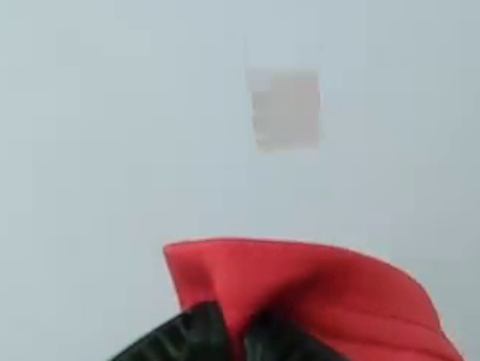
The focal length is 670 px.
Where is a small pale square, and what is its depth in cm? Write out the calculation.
Location: (283, 107)
Edges: (281, 70), (287, 149)
Size in the image = √((287 − 281)² + (149 − 70)²) = 79 px
Real size ≈ 6.8 cm
Depth = focal length × real size ÷ size in the image = 670 × 6.8 ÷ 79 = 57.7 cm
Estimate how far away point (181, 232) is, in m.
0.57
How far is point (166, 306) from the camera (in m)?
0.58
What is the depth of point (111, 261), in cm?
56.0
